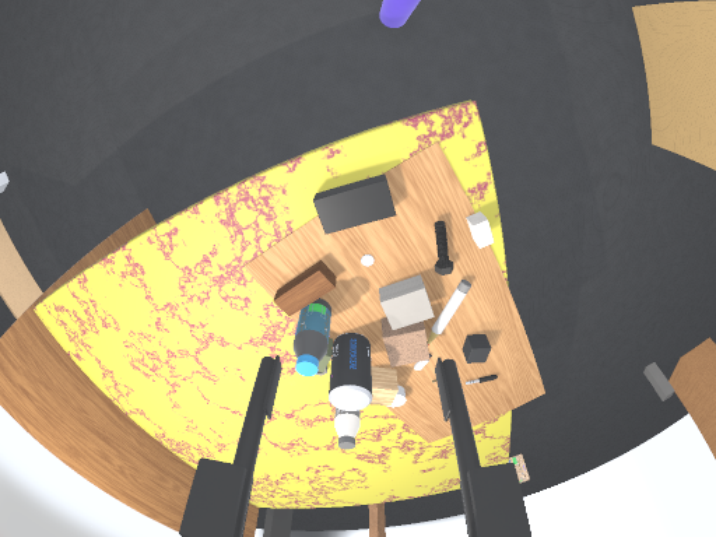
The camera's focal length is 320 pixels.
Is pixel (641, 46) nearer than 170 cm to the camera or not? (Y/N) Y
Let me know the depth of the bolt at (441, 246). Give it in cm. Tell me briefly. Maybe 43.0 cm.
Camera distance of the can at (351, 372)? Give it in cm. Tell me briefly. Somewhere near 45.4 cm.
